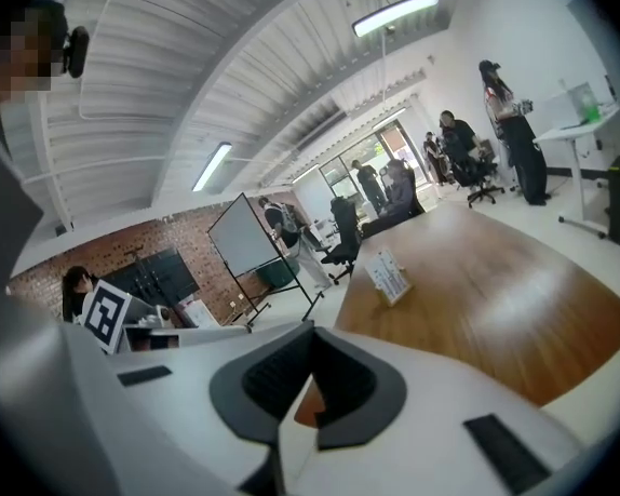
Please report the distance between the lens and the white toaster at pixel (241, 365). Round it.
no white toaster in view
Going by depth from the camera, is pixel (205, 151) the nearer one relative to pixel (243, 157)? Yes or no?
yes
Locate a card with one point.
(387, 276)
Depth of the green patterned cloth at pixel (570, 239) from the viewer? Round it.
not in the image
